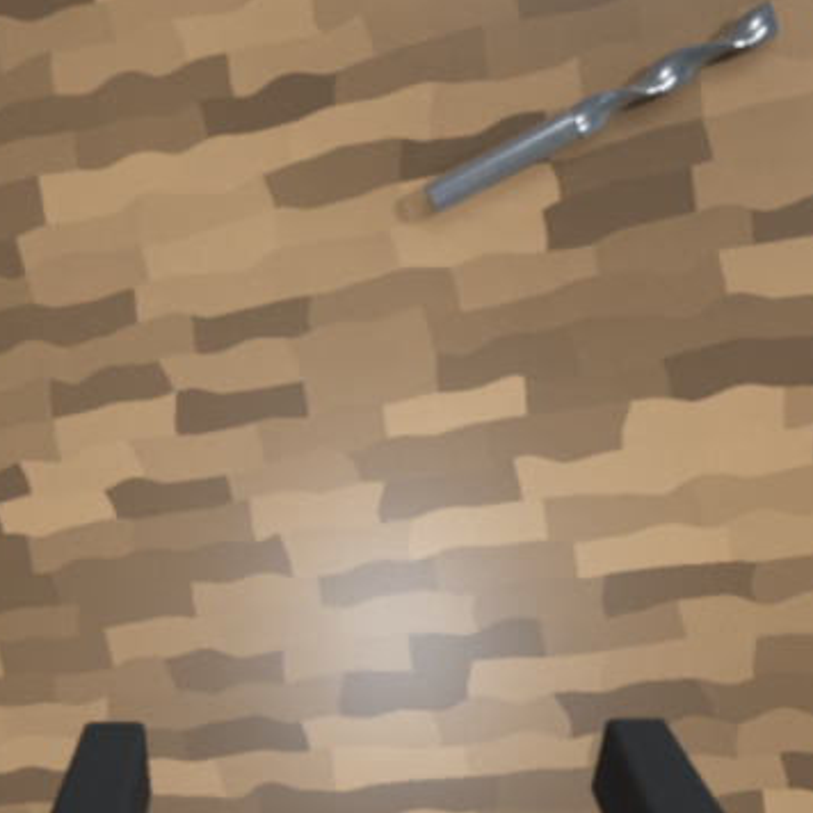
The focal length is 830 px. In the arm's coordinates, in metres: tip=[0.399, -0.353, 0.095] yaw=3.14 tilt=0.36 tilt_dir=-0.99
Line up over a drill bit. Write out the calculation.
Drill bit: pixel (594, 113)
Where the gripper would land: (420, 482)
Error right in the image: about 0.038 m
Error up in the image: about 0.091 m
Image right, in the arm's axes = (cos(yaw), sin(yaw)) = (cos(3.14), sin(3.14)) = (-1.000, 0.002)
Image up, in the arm's axes = (-sin(yaw), cos(yaw)) = (-0.002, -1.000)
Move = error right * image right + error up * image up = 0.038 * (-1.000, 0.002) + 0.091 * (-0.002, -1.000) = (-0.038, -0.091) m
Target = tip + move = (0.399, -0.353) + (-0.038, -0.091) = (0.361, -0.444) m
Distance to move = sqrt((-0.038)^2 + (-0.091)^2) = 0.099 m
Lined up already (within 0.02 m)? 0.099 >= 0.02, so no
